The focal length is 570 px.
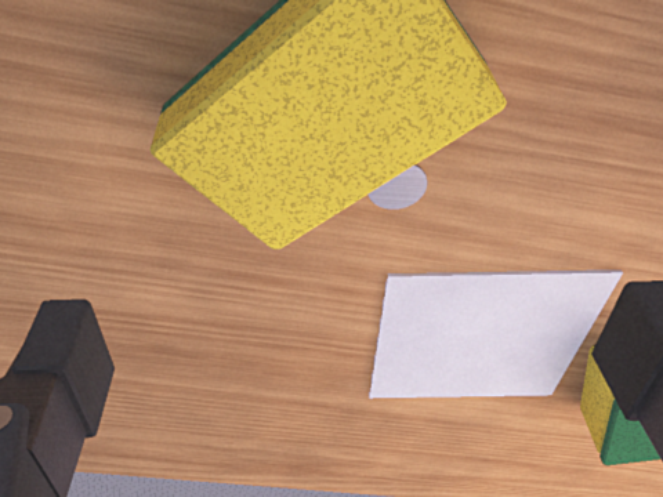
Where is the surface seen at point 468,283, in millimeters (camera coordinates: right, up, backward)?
(65, -17, -274)

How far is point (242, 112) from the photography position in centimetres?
17.0

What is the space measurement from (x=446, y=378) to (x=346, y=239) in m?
0.129

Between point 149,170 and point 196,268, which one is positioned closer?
point 149,170

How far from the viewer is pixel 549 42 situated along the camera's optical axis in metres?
0.192

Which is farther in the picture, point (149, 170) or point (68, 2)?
point (149, 170)

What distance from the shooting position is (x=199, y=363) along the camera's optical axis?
314mm

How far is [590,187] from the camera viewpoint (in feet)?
0.780

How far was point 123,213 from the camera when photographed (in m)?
0.233

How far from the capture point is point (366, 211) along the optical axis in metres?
0.240

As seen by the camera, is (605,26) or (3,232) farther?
(3,232)

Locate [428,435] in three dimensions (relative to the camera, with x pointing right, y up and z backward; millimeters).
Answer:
(65, -126, -387)

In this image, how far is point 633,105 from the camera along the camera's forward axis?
211 mm

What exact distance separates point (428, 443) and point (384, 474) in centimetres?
5.5

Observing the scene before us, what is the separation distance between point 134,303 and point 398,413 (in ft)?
0.602

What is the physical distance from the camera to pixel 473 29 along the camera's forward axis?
0.187m

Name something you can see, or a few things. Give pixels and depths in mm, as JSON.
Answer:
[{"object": "sponge", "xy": [323, 109], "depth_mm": 172}, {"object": "tile", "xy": [484, 332], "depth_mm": 302}, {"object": "coin", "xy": [401, 189], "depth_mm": 230}]

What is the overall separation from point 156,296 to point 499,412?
0.229m
